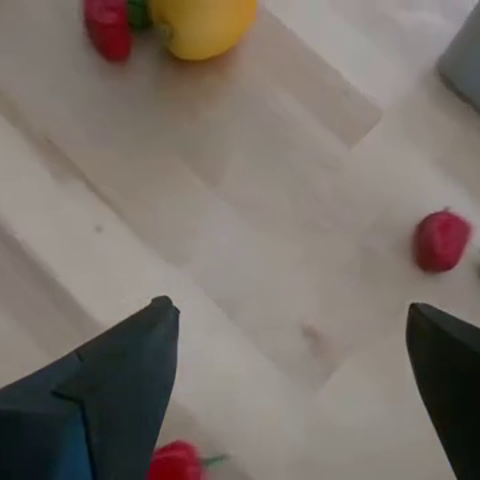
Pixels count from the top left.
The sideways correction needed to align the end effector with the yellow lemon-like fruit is 1.7 inches left.
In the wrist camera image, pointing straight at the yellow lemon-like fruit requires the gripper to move up.
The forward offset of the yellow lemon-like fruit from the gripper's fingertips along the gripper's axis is 7.0 inches.
